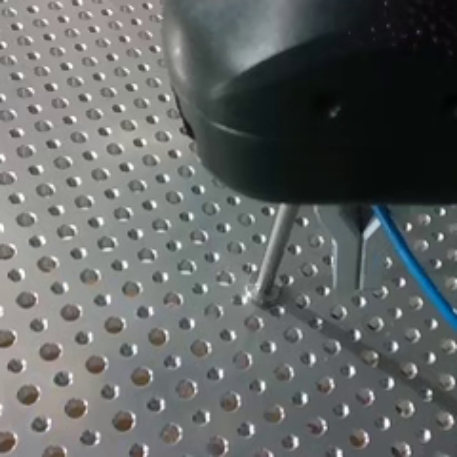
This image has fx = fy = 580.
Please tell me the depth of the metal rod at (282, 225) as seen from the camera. 24.4 centimetres
